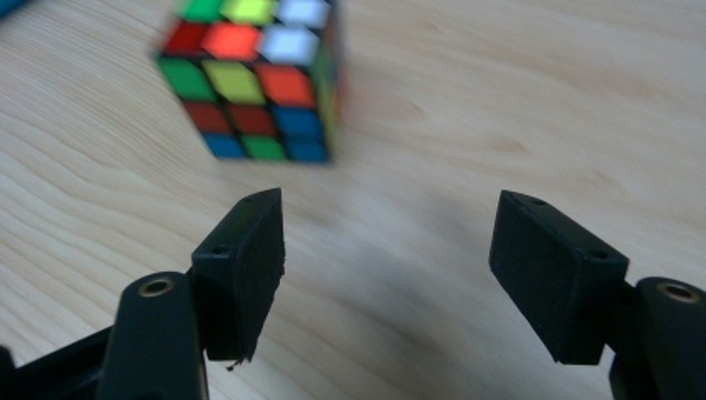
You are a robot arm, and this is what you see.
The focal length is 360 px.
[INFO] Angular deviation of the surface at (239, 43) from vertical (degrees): 89
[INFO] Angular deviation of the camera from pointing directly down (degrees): 30
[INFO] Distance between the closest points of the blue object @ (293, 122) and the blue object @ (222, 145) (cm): 2.2
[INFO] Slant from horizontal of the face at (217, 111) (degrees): 89
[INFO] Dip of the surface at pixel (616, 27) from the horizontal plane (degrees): 0
